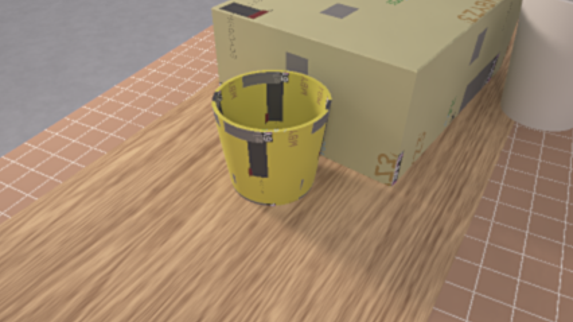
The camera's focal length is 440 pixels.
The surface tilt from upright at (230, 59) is 0°.
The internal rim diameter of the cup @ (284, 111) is 0.061 m.
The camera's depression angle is 38°.
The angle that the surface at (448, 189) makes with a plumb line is 90°.
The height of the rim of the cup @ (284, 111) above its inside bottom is 0.052 m.
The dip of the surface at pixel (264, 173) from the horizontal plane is 83°.
